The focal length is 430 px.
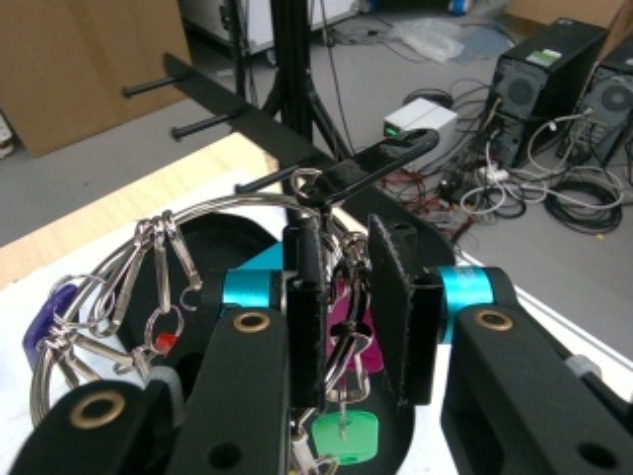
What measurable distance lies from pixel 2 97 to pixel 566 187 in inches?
76.54

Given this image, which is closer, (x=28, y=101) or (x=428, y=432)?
(x=428, y=432)

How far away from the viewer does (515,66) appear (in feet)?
4.38

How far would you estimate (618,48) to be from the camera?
1.39m

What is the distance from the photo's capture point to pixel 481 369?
0.06m

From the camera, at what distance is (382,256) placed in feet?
0.32

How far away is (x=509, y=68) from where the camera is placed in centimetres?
135.1

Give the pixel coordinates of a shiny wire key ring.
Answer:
(180,246)

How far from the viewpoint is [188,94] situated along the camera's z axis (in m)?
0.28

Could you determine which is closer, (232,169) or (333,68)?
(232,169)

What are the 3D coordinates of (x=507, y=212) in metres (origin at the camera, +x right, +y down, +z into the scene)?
(0.601, -0.078, 1.379)

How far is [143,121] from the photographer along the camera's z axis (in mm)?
1783

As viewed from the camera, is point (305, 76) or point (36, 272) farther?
point (305, 76)

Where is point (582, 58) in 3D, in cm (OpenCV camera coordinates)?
(83.8, -56.6, 138.2)

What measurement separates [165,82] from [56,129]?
164.1 cm

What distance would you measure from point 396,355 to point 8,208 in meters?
1.73

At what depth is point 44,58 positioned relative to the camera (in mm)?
1448

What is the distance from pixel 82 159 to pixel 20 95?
0.939ft
